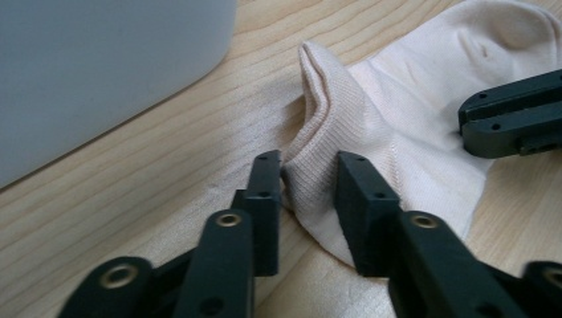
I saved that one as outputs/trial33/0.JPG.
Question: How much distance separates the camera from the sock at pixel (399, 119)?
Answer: The camera is 130 mm from the sock at pixel (399, 119).

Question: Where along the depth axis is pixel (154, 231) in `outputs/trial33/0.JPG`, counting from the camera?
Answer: Roughly 98 mm from the viewpoint.

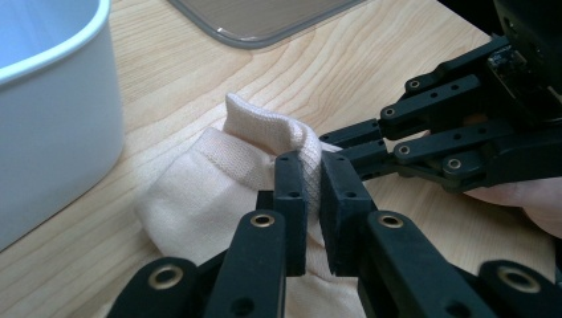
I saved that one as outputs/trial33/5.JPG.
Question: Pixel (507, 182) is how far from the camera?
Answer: It's roughly 124 mm from the lens.

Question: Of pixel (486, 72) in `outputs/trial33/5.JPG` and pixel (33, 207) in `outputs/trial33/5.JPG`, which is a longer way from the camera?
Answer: Pixel (486, 72) in `outputs/trial33/5.JPG`, by depth.

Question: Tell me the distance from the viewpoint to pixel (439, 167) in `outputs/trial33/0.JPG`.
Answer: Pixel (439, 167) in `outputs/trial33/0.JPG` sits about 113 mm away.

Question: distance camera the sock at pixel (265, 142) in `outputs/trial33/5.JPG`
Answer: Approximately 123 mm.

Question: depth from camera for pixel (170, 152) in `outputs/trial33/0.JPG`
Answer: Roughly 112 mm from the viewpoint.

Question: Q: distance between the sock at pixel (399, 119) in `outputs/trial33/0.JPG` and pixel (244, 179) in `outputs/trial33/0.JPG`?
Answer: Straight line: 74 mm.

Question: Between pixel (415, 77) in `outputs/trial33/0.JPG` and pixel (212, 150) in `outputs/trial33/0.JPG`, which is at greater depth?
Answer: It would be pixel (415, 77) in `outputs/trial33/0.JPG`.

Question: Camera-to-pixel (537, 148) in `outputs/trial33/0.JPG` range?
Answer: Somewhere near 117 mm.

